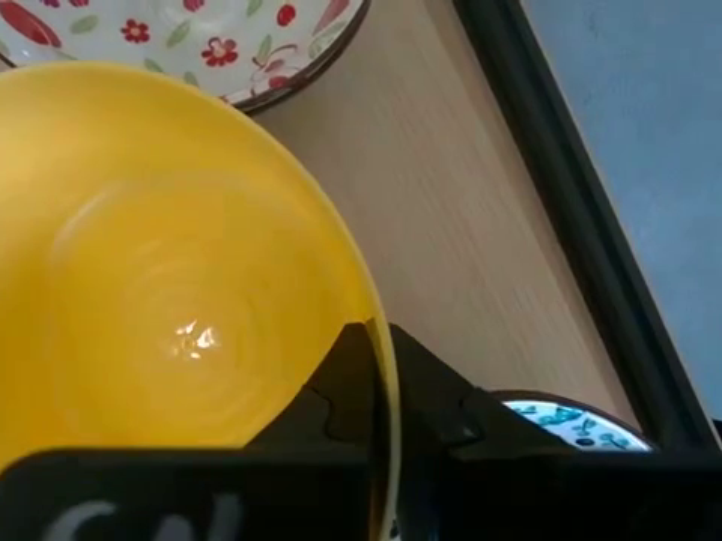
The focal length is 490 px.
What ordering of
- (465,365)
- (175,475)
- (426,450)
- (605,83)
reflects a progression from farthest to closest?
(605,83) > (465,365) > (426,450) > (175,475)

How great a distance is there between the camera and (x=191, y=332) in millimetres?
135

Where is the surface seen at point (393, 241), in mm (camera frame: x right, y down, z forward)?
(16, -15, 250)

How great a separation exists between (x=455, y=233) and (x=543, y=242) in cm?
4.7

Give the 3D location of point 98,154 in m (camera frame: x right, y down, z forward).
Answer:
(-0.068, -0.030, 0.119)

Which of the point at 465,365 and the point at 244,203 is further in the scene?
the point at 465,365

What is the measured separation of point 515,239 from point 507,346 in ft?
0.180

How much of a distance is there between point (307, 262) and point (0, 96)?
0.079 meters

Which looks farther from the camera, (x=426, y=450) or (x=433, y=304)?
(x=433, y=304)

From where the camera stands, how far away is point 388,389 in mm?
81

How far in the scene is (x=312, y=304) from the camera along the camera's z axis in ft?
0.422

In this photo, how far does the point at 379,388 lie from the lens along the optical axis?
82mm

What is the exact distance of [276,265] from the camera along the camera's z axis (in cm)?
12.9

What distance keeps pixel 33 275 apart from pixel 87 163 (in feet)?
0.124

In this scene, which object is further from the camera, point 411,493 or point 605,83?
point 605,83

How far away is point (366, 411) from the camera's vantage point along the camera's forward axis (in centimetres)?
6.5

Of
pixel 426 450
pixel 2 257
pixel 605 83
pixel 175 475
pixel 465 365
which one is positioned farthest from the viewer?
pixel 605 83

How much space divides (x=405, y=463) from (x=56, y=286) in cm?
11.3

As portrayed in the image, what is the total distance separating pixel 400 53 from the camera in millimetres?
263

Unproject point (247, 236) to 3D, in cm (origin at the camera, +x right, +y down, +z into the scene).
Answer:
(-3.1, -0.9, 12.8)

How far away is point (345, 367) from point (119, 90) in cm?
8.1

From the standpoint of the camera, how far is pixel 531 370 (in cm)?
25.4

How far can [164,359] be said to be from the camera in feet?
0.444
